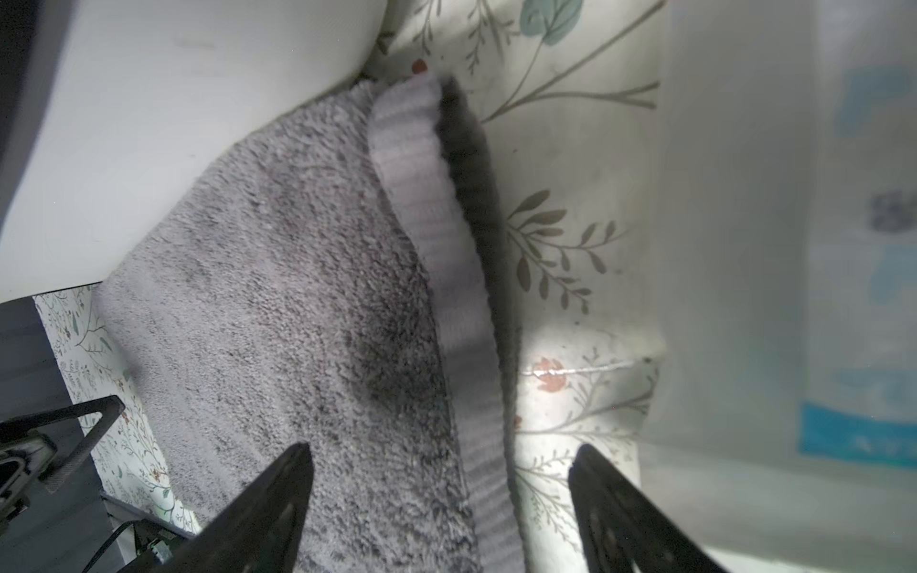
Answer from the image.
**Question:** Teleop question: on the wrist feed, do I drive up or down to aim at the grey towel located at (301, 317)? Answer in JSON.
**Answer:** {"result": "up"}

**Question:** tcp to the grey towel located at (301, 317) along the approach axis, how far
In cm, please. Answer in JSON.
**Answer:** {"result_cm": 3.7}

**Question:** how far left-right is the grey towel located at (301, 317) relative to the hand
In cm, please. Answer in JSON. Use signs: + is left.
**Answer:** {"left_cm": 5.0}

